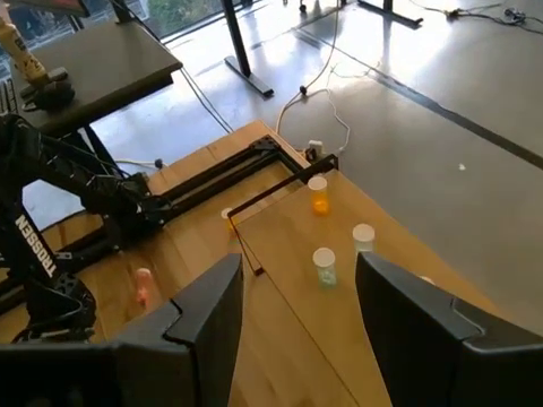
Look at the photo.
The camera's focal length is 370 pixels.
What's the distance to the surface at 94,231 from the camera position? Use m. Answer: 0.822 metres
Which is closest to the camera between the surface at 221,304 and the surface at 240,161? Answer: the surface at 221,304
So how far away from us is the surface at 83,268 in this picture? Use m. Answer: 0.779 metres
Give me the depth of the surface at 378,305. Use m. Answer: 0.089 metres
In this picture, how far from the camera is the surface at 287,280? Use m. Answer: 0.500 metres
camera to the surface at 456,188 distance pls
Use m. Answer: 1.749 metres
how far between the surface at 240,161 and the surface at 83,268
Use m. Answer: 0.423 metres
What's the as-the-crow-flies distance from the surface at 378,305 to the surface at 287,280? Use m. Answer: 0.419 metres
